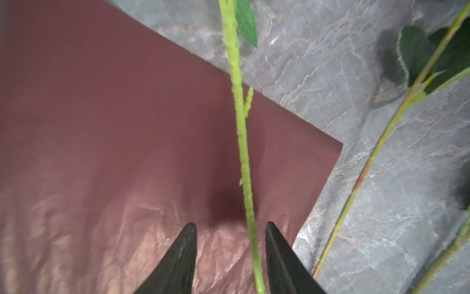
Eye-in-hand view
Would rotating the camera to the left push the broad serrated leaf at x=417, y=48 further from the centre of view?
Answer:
yes
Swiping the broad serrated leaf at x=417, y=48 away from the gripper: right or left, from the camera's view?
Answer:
right
